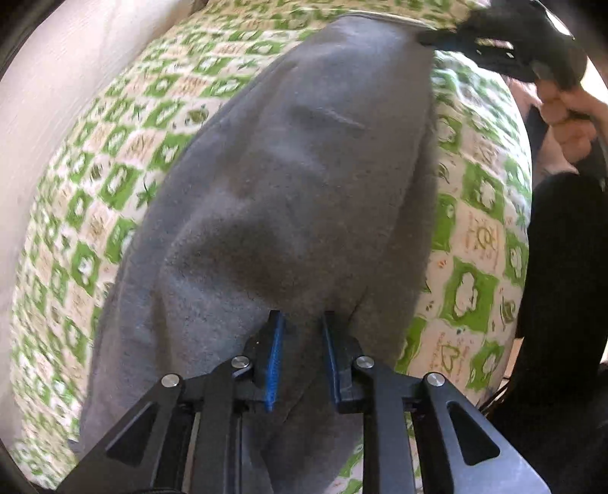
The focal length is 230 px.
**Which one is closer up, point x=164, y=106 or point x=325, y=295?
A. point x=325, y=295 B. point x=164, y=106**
A

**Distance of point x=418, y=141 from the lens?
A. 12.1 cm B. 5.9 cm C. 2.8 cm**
A

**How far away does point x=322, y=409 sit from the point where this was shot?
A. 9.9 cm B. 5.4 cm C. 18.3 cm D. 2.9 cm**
A

